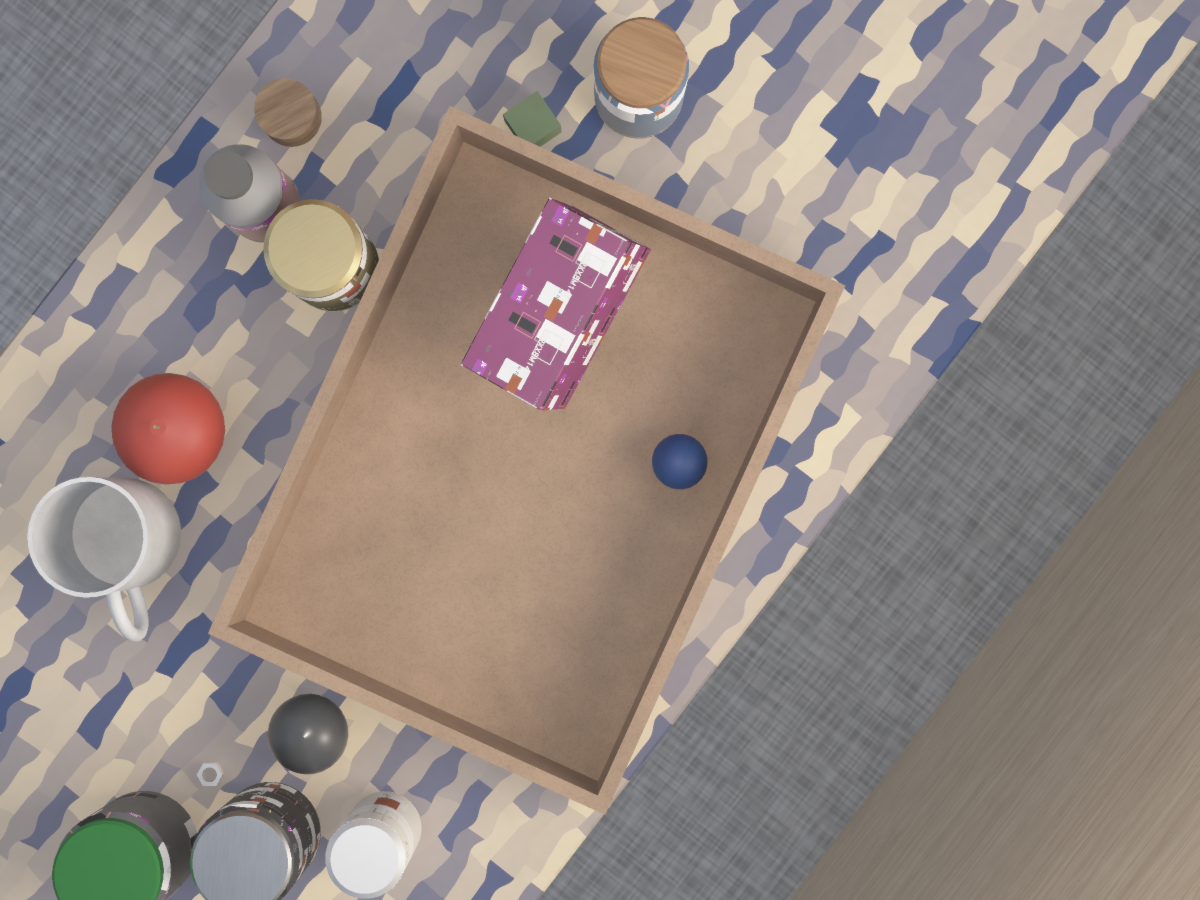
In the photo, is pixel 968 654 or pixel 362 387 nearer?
pixel 362 387

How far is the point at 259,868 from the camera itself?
140.5 cm

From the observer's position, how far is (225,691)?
1.54 metres

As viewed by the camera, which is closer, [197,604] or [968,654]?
[197,604]

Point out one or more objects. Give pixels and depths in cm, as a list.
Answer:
- nut [203,777]: 153.3 cm
- can [320,255]: 142.3 cm

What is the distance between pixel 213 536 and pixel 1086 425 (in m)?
1.25

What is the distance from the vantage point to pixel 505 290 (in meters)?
1.42

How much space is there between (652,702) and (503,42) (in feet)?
1.60

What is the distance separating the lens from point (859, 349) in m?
1.54

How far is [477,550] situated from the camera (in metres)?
1.54

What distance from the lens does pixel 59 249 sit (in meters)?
2.47

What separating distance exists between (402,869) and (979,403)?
4.092 feet

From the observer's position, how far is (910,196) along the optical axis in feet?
5.07

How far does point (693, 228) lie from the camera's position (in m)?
1.47

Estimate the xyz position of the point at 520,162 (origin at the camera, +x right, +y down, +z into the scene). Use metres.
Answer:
(-0.057, -0.204, 1.516)

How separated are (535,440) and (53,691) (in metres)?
0.39

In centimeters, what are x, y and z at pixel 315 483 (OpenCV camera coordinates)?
(-20.6, 2.4, 153.9)

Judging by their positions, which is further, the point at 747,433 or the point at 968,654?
the point at 968,654
